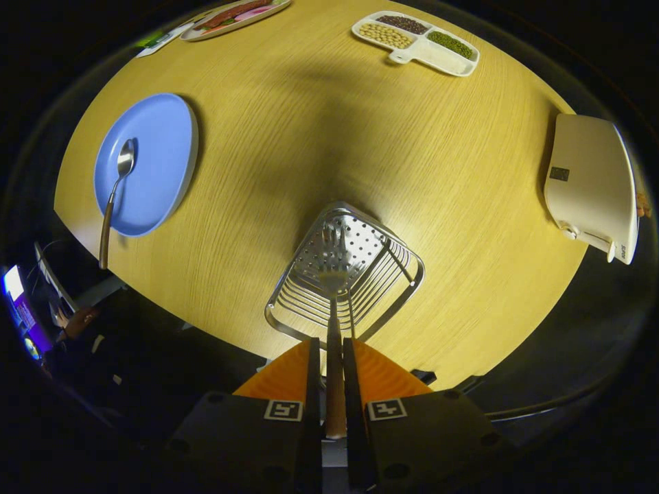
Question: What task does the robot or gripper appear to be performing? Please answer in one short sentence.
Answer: It appears to be moving a fork into or out of a metal rack.

Question: Kindly provide the distance between the round blue plate located at column 162, row 158 and the steel fork located at column 333, row 274. Report lengths in m.
Answer: About 0.263 metres

Question: Need depth of the round yellow wooden tabletop located at column 313, row 130 from the camera. Report lengths in m.
Answer: About 0.190 metres

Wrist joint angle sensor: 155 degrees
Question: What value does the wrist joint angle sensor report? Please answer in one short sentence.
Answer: The wrist joint angle sensor reports 155 degrees.

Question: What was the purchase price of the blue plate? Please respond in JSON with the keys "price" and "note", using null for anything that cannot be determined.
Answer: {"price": null, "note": "The price cannot be determined from the photo."}

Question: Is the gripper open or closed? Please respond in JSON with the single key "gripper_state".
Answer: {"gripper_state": "closed"}

